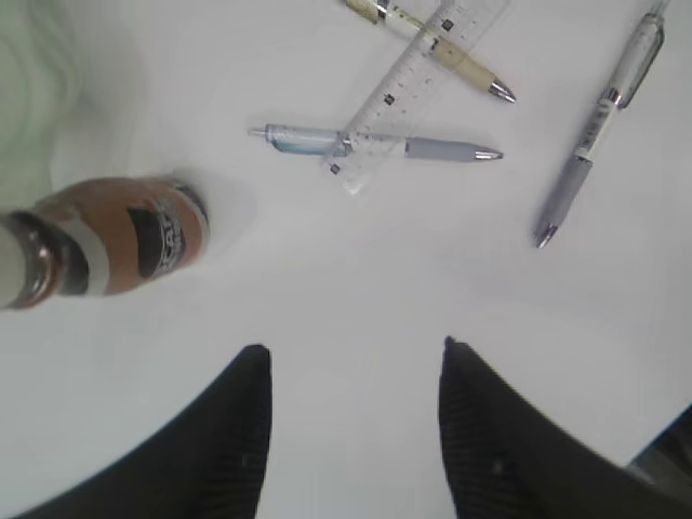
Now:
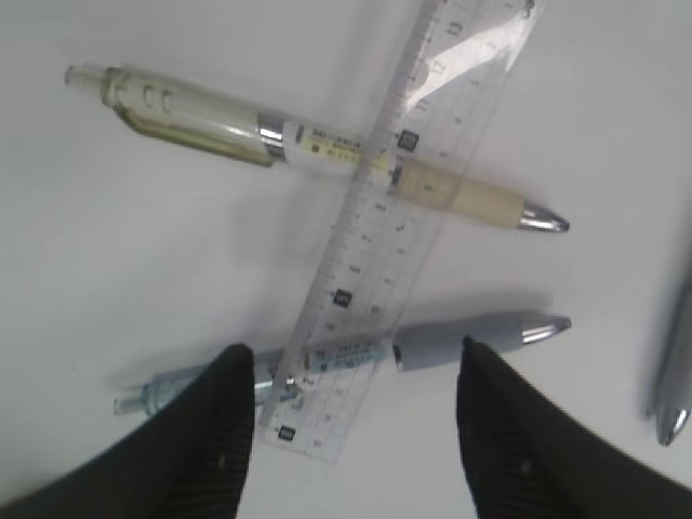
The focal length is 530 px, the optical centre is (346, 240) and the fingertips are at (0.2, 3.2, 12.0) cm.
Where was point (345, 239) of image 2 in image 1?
[401, 67]
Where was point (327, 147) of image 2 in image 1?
[407, 17]
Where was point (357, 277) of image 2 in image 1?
[400, 90]
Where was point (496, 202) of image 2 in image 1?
[480, 70]
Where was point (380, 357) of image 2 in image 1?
[397, 141]
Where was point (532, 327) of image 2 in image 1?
[482, 151]
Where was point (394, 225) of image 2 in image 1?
[427, 67]
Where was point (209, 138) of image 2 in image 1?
out of view
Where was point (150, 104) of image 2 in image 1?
out of view
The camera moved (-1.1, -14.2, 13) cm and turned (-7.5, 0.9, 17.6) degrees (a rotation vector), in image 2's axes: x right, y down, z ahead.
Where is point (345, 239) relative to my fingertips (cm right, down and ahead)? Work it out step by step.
Match in image 1: (401, 67)
Lens distortion: small
With the camera's turn undone = (401, 67) rotated by (7.5, -0.9, -17.6) degrees = (327, -20)
Disparity in y = -20 - 239 = -259 px
Pixels from centre = -20 - 240 = -260 px
Depth = (focal length * move down - pixels from centre * move ahead) / disparity = (530 * (-14.2) - (-260) * 13) / (-259) = (-7526 - (-3380)) / (-259) = -4146 / (-259) = 16.0 cm
Right of the camera = (x - centre x) * depth / focal length = (345 - 346) * 16.0 / 530 = 0.0 cm
Down from the camera = (y - centre y) * depth / focal length = (239 - 240) * 16.0 / 530 = 0.0 cm
Offset = (right, down, depth) - fingertips = (0.0, 0.0, 16.0) - (0.2, 3.2, 12.0) = (-0.2, -3.2, 4.0) cm
Between the fingers? no
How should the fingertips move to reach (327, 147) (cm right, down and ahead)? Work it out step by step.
Match in image 1: (407, 17)
Lens distortion: small
With the camera's turn undone = (407, 17) rotated by (7.5, -0.9, -17.6) degrees = (317, -76)
Disparity in y = -76 - 147 = -223 px
Pixels from centre = -76 - 240 = -316 px
Depth = (focal length * move down - pixels from centre * move ahead) / disparity = (530 * (-14.2) - (-316) * 13) / (-223) = (-7526 - (-4108)) / (-223) = -3418 / (-223) = 15.3 cm
Right of the camera = (x - centre x) * depth / focal length = (327 - 346) * 15.3 / 530 = -0.5 cm
Down from the camera = (y - centre y) * depth / focal length = (147 - 240) * 15.3 / 530 = -2.7 cm
Offset = (right, down, depth) - fingertips = (-0.5, -2.7, 15.3) - (0.2, 3.2, 12.0) = (-0.7, -5.9, 3.3) cm
Between the fingers? no
